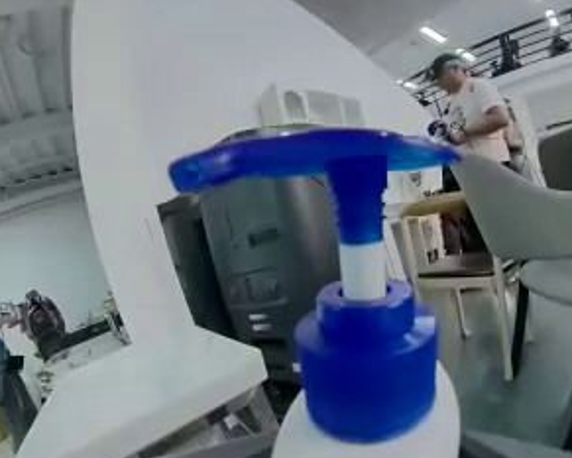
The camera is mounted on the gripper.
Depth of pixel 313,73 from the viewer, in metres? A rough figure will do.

2.94

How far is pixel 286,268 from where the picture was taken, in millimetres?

932

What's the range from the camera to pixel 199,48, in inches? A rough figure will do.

93

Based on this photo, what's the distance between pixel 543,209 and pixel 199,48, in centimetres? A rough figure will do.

268

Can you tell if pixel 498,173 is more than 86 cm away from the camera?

No

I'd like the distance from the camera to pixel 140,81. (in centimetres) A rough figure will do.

205

